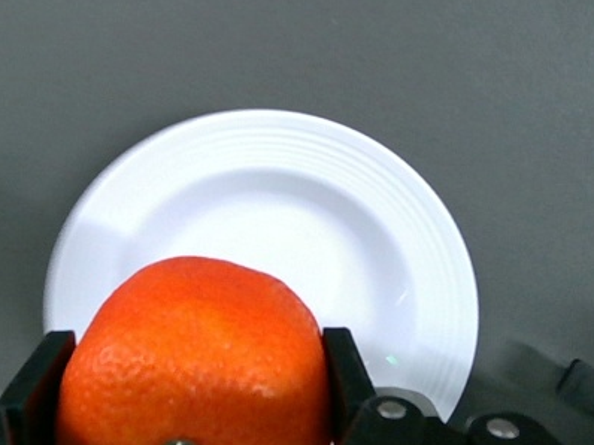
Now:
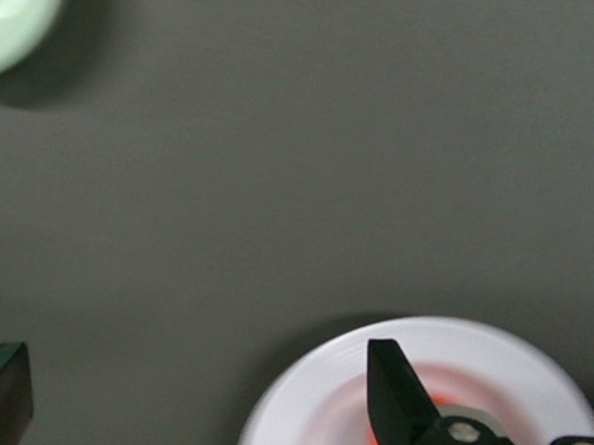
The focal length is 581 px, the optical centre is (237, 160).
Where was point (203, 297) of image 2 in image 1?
[81, 44]
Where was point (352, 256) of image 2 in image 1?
[268, 44]
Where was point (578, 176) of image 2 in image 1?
[550, 28]
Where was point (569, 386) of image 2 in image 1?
[466, 252]
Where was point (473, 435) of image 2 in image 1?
on the gripper
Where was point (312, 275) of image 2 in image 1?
[215, 54]
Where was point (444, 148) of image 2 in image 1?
out of view
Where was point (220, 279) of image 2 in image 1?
[106, 28]
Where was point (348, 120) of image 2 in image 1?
out of view
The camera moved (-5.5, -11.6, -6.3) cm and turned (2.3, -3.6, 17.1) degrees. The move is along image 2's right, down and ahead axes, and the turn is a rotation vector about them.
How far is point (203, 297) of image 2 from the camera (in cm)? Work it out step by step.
Same point in image 1: (81, 44)
Lens distortion: small
With the camera's turn undone = (81, 44) rotated by (-2.3, 3.6, -17.1) degrees = (97, 114)
Disparity in y = 114 − 297 = -183 px
Pixels from centre = 114 − 160 = -46 px
Depth = (focal length × move down − pixels from centre × move ahead) ÷ disparity = (581 × (-11.6) − (-46) × (-6.3)) ÷ (-183) = (-6739.6 − 289.8) ÷ (-183) = -7029.4 ÷ (-183) = 38.4 cm
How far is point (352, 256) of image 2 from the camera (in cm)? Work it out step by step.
Same point in image 1: (268, 44)
Lens distortion: small
With the camera's turn undone = (268, 44) rotated by (-2.3, 3.6, -17.1) degrees = (272, 58)
Disparity in y = 58 − 256 = -198 px
Pixels from centre = 58 − 160 = -102 px
Depth = (focal length × move down − pixels from centre × move ahead) ÷ disparity = (581 × (-11.6) − (-102) × (-6.3)) ÷ (-198) = (-6739.6 − 642.6) ÷ (-198) = -7382.2 ÷ (-198) = 37.3 cm
